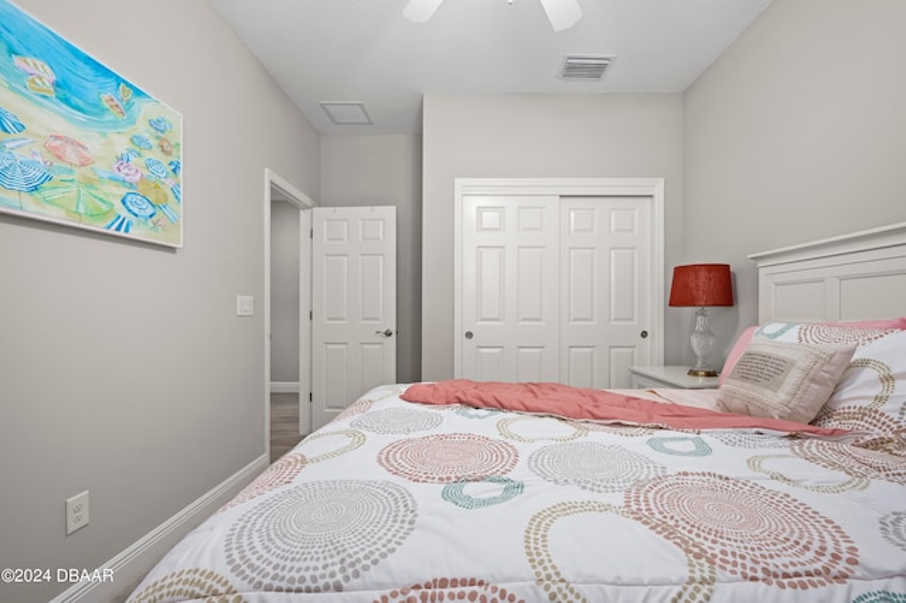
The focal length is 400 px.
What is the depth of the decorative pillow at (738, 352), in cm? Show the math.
Opposite edges: (756, 325), (718, 381)
True span: about 31.6 cm
Apparent span = sqrt((756 - 718)^2 + (381 - 325)^2) = 68 px
Distance from the camera = focal length * true span / apparent span = 400 * 31.6 / 68 = 185.9 cm
